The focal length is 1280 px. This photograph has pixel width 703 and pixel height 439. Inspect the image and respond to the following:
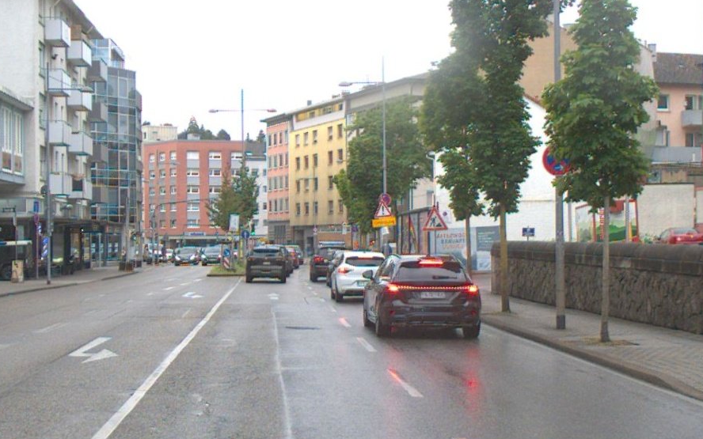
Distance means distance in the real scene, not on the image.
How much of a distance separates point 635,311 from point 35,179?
49799 mm

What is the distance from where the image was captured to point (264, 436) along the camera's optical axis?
10.9 metres

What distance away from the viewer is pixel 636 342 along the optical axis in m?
20.9

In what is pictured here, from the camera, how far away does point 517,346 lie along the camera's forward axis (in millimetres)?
21329

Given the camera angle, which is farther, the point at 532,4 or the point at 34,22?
the point at 34,22

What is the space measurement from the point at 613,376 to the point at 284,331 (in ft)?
30.5

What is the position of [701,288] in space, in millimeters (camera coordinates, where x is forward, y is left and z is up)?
(21223, -5695, -1083)

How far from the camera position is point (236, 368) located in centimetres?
1677

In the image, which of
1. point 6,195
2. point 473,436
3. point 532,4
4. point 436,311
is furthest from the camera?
point 6,195

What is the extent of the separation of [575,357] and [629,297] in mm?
6591

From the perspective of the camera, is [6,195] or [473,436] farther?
[6,195]

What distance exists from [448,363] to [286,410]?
19.4 ft

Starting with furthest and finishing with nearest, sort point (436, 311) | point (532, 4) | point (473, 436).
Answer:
point (532, 4), point (436, 311), point (473, 436)

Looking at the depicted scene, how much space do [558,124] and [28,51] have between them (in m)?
53.6

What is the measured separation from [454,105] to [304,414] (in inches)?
687

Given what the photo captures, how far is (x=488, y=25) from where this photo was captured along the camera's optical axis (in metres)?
27.9

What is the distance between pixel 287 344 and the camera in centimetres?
2125

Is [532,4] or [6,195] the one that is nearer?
[532,4]

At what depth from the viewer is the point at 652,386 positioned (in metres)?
15.4

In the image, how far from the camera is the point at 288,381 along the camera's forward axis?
599 inches

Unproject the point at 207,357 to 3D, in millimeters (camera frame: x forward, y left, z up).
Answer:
(18379, 2079, -1906)

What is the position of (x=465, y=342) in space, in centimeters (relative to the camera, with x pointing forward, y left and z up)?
(2217, -195, -203)

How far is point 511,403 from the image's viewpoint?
1346cm
